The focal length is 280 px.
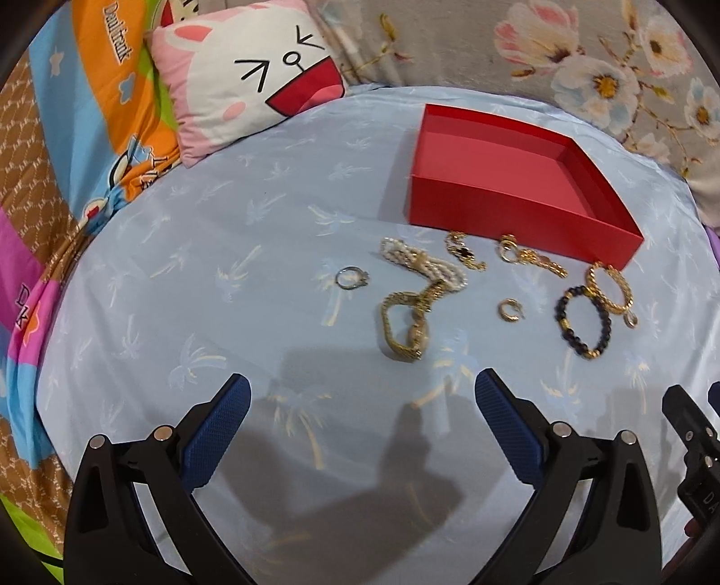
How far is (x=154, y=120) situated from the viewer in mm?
339

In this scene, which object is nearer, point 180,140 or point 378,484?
point 378,484

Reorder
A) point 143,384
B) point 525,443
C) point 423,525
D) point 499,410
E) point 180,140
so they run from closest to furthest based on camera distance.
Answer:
point 525,443 < point 499,410 < point 423,525 < point 143,384 < point 180,140

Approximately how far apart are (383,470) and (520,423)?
0.290ft

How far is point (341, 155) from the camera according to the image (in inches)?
12.93

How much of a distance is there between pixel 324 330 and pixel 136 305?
7.55 inches

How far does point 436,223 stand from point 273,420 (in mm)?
197

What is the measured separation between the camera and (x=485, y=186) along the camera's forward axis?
27.4 cm

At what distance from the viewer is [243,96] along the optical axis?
347mm

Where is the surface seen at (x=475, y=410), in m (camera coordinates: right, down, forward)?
(0.068, 0.070, 0.143)

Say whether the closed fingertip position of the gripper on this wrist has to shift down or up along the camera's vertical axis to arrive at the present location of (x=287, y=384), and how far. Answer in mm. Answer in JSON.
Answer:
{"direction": "down", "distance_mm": 22}

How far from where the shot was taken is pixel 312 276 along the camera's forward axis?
0.209 metres

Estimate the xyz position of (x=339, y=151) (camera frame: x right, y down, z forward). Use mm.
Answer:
(-27, -186, 334)

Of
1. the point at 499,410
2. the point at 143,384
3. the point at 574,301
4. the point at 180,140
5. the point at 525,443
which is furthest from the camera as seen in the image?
the point at 180,140

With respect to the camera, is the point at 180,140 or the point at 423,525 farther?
the point at 180,140

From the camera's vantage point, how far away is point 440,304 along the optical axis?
188mm

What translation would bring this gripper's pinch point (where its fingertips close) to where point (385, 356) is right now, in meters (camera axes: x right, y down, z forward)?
(0.016, 0.005, 0.038)

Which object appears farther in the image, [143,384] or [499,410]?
[143,384]

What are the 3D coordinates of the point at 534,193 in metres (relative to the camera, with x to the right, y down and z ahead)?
(0.208, -0.117, 0.267)

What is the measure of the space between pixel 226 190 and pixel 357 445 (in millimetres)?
315

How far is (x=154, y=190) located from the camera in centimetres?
34.0

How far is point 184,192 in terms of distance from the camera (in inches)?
12.43

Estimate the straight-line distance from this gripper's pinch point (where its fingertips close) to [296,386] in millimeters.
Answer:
53

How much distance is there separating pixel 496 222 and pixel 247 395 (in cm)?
21.7

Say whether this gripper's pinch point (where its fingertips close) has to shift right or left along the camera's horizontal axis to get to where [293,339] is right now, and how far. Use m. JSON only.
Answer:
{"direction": "left", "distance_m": 0.044}

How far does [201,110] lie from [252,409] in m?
0.458

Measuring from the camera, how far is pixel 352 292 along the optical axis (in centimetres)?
19.8
